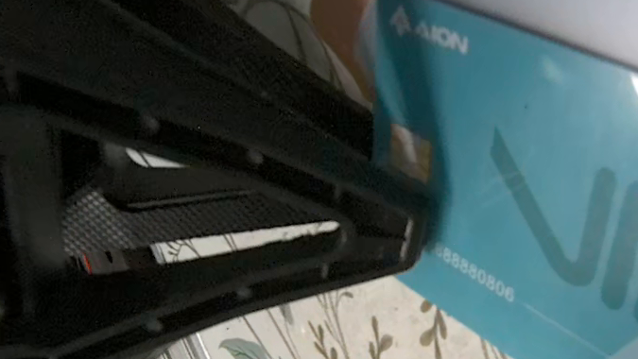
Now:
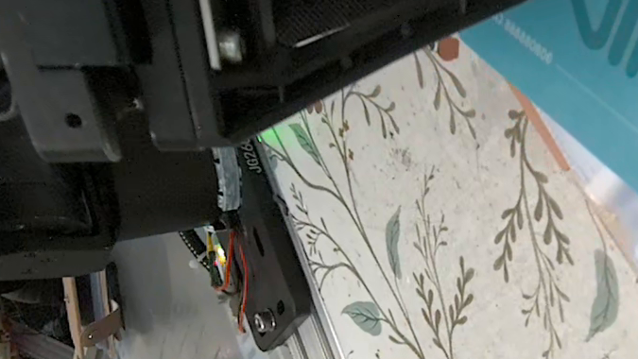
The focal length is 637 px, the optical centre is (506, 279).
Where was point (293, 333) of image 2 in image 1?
[163, 353]
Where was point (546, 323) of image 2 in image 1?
out of view
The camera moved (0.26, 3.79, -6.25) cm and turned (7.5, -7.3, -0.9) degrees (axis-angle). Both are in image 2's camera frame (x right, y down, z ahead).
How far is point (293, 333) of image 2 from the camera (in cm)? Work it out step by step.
In image 1: (163, 353)
Lens distortion: small
With the camera's turn undone = (163, 353) rotated by (-7.5, 7.3, 0.9) degrees = (253, 428)
Disparity in y = 428 − 333 = 95 px
Pixels from centre = 428 − 279 = 149 px
Depth = (focal length × move down − pixels from centre × move ahead) ÷ disparity = (637 × 3.79 − 149 × (-6.25)) ÷ 95 = (2414.23 − (-931.25)) ÷ 95 = 3345.48 ÷ 95 = 35.2 cm
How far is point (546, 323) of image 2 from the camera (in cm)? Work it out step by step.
In image 1: out of view, so can't triangulate
Estimated depth ≈ 20.3 cm
